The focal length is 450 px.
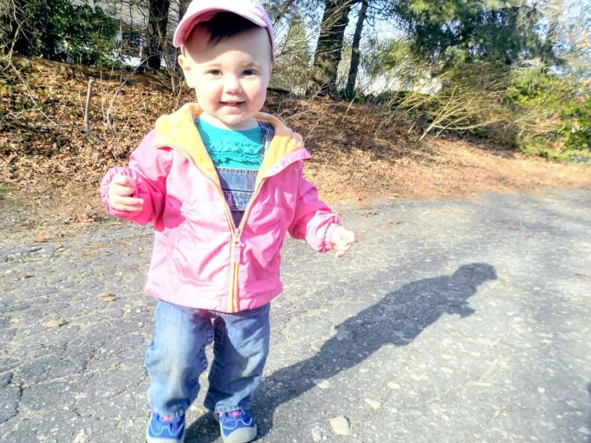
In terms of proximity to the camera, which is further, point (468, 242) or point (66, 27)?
point (66, 27)

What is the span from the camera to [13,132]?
19.1 feet

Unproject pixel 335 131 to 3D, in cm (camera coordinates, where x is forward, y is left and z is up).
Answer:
(947, -83, 188)

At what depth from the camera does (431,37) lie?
10.7 m

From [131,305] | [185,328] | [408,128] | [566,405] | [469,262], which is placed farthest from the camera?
[408,128]

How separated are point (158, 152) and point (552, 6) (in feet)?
50.1

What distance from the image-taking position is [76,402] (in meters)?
1.98

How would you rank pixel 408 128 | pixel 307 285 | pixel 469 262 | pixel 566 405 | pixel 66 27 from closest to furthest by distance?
pixel 566 405 < pixel 307 285 < pixel 469 262 < pixel 66 27 < pixel 408 128

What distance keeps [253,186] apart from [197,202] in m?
0.21

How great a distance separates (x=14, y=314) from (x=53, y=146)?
3880 mm

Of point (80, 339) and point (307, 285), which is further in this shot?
point (307, 285)

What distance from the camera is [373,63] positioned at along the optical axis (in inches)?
401

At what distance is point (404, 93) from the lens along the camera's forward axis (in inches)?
414

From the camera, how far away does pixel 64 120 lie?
6.52 m

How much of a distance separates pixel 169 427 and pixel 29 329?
1.25 meters

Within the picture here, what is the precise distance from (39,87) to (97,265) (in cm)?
495

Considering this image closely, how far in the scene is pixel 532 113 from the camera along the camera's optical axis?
1276 cm

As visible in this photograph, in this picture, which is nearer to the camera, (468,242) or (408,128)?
(468,242)

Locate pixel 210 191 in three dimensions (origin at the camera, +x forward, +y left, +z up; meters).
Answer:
(1.61, 0.30, 0.11)

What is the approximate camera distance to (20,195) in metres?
4.69

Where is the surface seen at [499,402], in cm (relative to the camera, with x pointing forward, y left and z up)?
(224, -101, -89)

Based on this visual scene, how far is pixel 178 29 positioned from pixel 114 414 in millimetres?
1569

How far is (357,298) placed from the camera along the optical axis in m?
3.27
